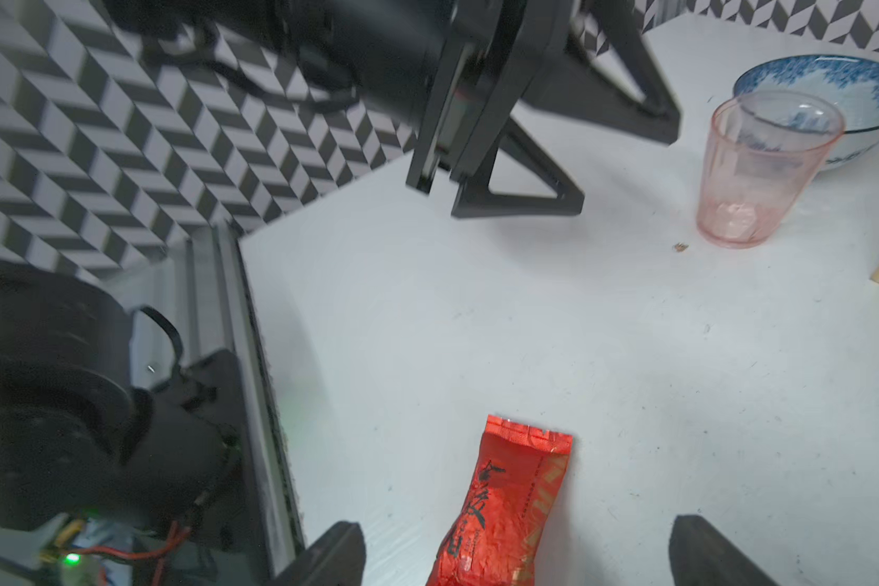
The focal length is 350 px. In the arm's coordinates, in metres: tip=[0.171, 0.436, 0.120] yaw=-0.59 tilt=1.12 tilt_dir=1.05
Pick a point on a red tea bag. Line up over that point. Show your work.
Red tea bag: at (500, 524)
Going straight down, the gripper lands at: (518, 565)
Gap right in the picture ≈ -0.008 m
Gap up in the picture ≈ 0.016 m
Picture right, in the arm's axes = (cos(yaw), sin(yaw)) = (cos(-0.59), sin(-0.59)) = (0.831, -0.556)
Picture up, in the arm's axes = (-sin(yaw), cos(yaw)) = (0.556, 0.831)
Move = gap right × picture right + gap up × picture up = -0.008 × (0.831, -0.556) + 0.016 × (0.556, 0.831) = (0.002, 0.018) m
New position = tip + move = (0.171, 0.436) + (0.002, 0.018) = (0.173, 0.454) m
Distance to move = √(0.002² + 0.018²) = 0.018 m
Lined up before the move (within 0.02 m)? 0.018 < 0.02, so yes
